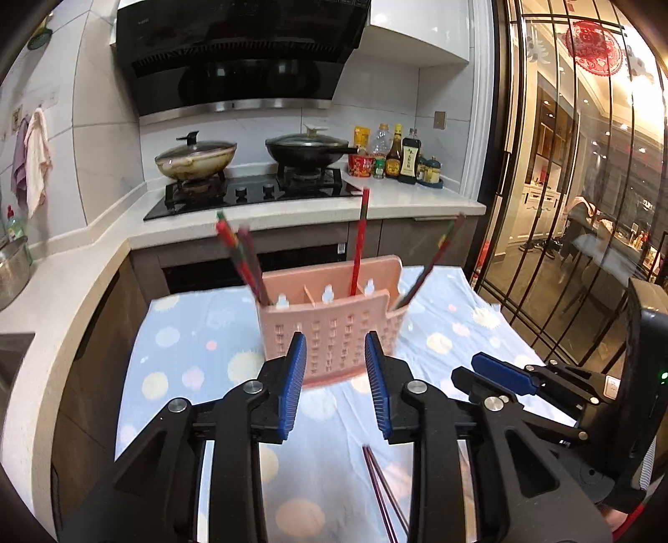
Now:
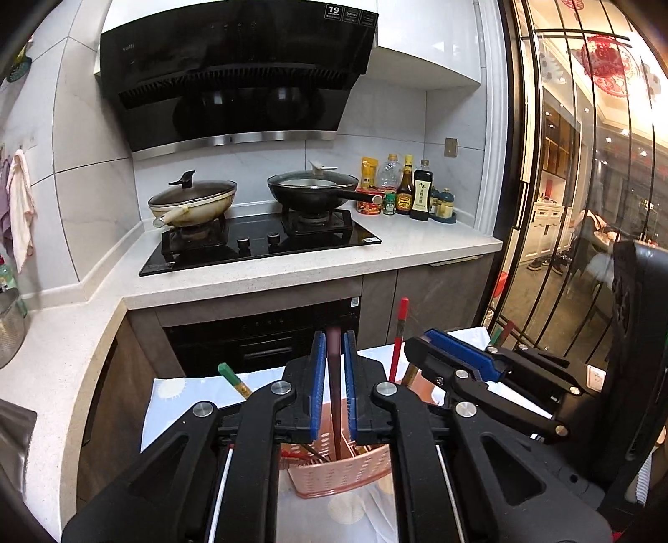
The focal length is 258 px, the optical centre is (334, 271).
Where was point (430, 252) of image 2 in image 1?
[413, 206]
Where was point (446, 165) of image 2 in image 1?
[435, 136]
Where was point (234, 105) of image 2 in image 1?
[236, 77]
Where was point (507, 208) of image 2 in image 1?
[492, 178]
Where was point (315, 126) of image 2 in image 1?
[311, 96]
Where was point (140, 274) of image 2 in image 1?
[144, 219]
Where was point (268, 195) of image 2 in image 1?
[265, 155]
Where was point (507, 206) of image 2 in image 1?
[493, 175]
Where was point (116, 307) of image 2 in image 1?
[119, 246]
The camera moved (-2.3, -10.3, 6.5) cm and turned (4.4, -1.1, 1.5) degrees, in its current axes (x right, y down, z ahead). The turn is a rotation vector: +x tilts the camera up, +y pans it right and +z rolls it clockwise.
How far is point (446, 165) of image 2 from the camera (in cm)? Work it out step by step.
Same point in image 1: (435, 136)
Lens distortion: too large to triangulate
Depth by eye ~ 111.0 cm
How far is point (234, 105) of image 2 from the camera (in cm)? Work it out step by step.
Same point in image 1: (236, 77)
Lens distortion: too large to triangulate
Depth by eye ~ 75.9 cm
